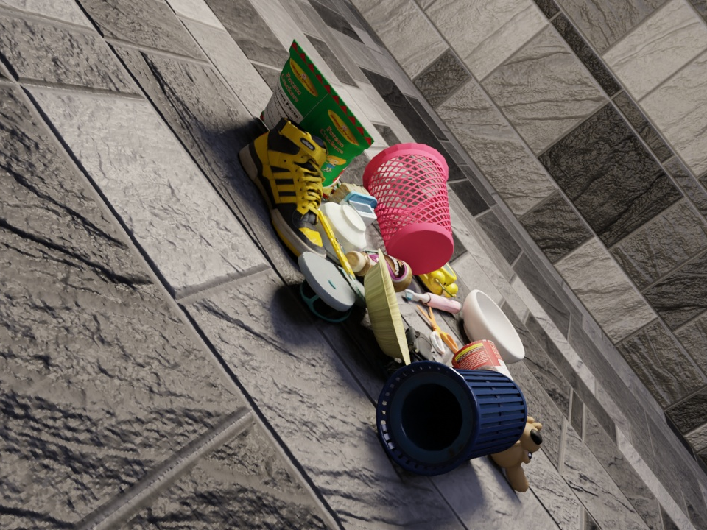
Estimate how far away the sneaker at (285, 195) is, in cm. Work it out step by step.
Edges: (263, 133), (325, 254)
Physical span across the line of sight ≈ 20.7 cm
Apparent span = √((325 − 263)² + (254 − 133)²) = 136 px
Focal length ≈ 680 px
Distance from the camera = focal length × physical span ÷ apparent span = 680 × 20.7 ÷ 136 = 103.5 cm
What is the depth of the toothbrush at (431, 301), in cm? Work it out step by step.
Edges: (401, 292), (461, 308)
Physical span across the line of sight ≈ 12.2 cm
Apparent span = √((461 − 401)² + (308 − 292)²) = 62 px
Distance from the camera = focal length × physical span ÷ apparent span = 680 × 12.2 ÷ 62 = 133.8 cm
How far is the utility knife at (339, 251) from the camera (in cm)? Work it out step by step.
Edges: (317, 215), (364, 303)
Physical span across the line of sight ≈ 15.2 cm
Apparent span = √((364 − 317)² + (303 − 215)²) = 100 px
Distance from the camera = focal length × physical span ÷ apparent span = 680 × 15.2 ÷ 100 = 103.4 cm
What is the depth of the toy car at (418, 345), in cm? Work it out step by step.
Edges: (411, 325), (418, 360)
Physical span across the line of sight ≈ 5.8 cm
Apparent span = √((418 − 411)² + (360 − 325)²) = 36 px
Distance from the camera = focal length × physical span ÷ apparent span = 680 × 5.8 ÷ 36 = 109.6 cm
